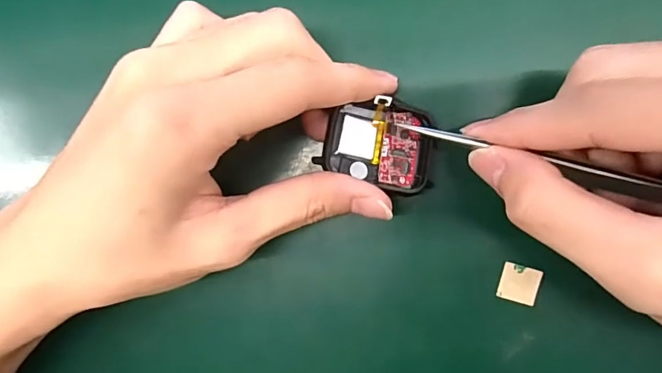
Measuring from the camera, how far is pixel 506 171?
0.158 metres

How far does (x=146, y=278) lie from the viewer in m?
0.160

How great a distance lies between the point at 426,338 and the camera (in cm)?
20.2

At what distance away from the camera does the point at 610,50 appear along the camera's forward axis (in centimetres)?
14.4

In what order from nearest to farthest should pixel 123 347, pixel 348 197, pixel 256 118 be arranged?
pixel 256 118 < pixel 348 197 < pixel 123 347

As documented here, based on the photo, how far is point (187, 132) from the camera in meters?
0.134

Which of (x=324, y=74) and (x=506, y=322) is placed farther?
(x=506, y=322)

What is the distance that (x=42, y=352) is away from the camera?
210mm

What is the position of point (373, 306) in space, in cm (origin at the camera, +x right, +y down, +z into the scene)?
(1.9, 5.3, 20.3)

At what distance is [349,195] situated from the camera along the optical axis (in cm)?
17.1

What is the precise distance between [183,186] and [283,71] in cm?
4.9

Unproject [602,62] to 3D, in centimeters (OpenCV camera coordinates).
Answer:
(8.5, -3.9, 14.3)

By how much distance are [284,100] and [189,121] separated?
0.033 m

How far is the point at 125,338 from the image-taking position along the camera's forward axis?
0.214 metres

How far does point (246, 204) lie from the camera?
166 mm

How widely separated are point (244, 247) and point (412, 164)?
0.242ft

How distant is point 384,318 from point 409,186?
0.204 feet

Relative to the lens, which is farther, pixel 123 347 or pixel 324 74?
pixel 123 347

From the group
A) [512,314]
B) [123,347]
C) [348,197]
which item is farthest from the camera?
[123,347]

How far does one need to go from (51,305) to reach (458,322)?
16.0 cm

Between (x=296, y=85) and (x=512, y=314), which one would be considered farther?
(x=512, y=314)

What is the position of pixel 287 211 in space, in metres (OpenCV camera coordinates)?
(-0.016, 0.009, 0.168)

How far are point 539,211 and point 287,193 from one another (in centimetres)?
8.5
